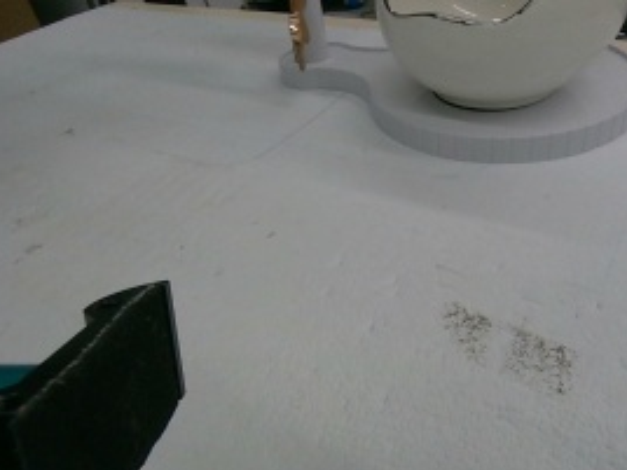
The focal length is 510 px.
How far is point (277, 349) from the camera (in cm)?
19.5
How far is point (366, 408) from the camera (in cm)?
17.3
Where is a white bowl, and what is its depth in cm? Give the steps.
Pixel: (494, 52)
Edge pixels: (394, 54), (595, 54)
Size in the image = 595 - 394 = 201 px
Physical size ≈ 10.5 cm
Depth = focal length * physical size / size in the image = 510 * 10.5 / 201 = 26.6 cm
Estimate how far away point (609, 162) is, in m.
0.27
